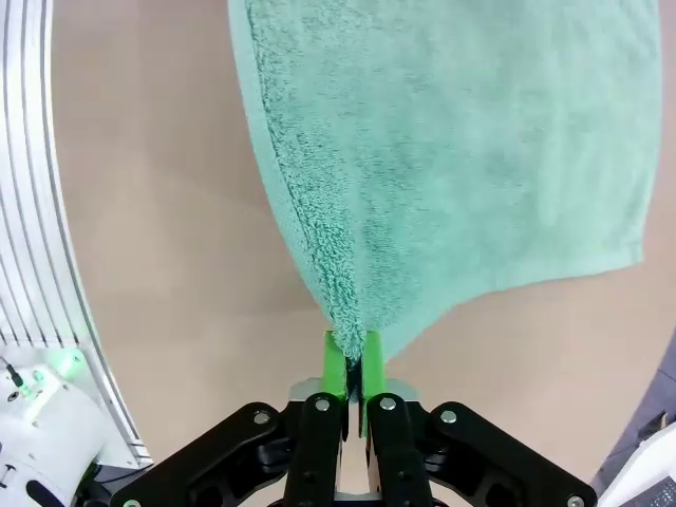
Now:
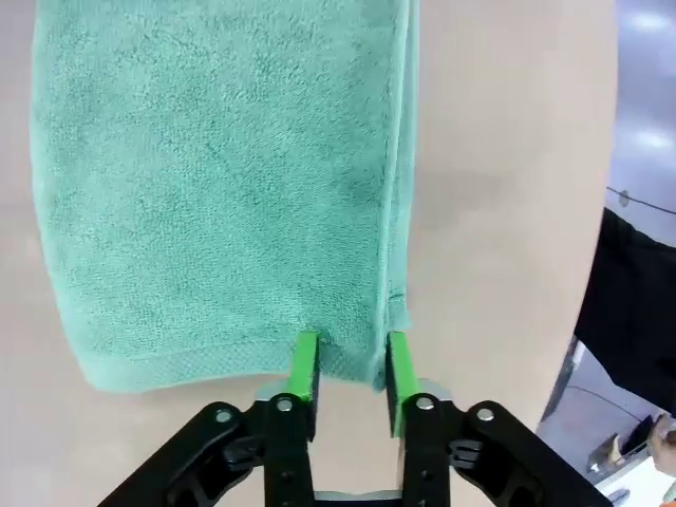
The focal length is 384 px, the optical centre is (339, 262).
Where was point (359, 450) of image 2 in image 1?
[594, 349]
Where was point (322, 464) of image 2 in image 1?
[574, 360]
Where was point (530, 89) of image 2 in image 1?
out of view
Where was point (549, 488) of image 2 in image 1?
on the gripper
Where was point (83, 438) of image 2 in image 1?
[435, 356]
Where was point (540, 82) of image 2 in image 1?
out of view
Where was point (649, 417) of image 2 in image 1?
out of view
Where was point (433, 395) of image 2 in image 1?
on the gripper
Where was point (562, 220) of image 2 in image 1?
out of view
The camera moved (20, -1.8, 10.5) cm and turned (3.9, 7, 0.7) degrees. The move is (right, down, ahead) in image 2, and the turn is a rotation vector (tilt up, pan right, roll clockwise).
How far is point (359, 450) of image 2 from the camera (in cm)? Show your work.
Same point in image 1: (594, 349)
Lens distortion: too large to triangulate
Depth by eye ≈ 23.0 cm
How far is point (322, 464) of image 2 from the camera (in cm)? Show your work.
Same point in image 1: (574, 360)
Lens distortion: too large to triangulate
Depth by eye ≈ 22.8 cm
